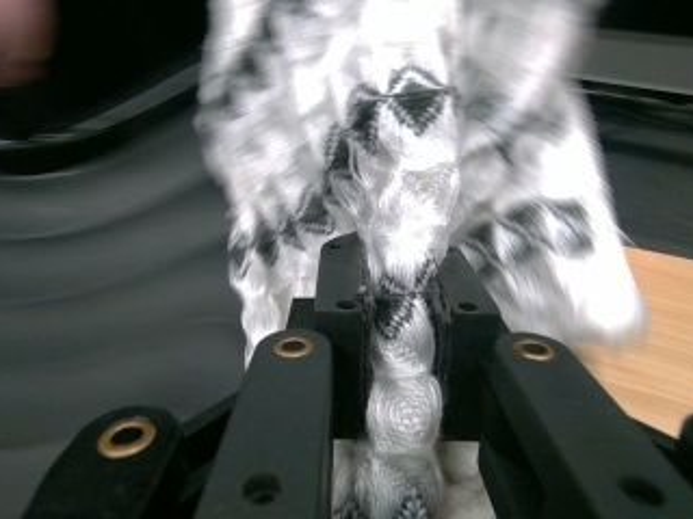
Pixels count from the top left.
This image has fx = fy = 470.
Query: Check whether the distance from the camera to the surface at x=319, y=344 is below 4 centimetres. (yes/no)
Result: no
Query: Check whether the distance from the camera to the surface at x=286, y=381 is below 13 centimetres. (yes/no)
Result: yes
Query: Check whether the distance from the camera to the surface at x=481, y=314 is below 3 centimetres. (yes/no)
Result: no
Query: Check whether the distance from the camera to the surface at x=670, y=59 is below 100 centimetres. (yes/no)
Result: no
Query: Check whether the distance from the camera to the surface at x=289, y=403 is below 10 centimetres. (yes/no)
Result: yes
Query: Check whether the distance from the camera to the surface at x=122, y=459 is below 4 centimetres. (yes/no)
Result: no
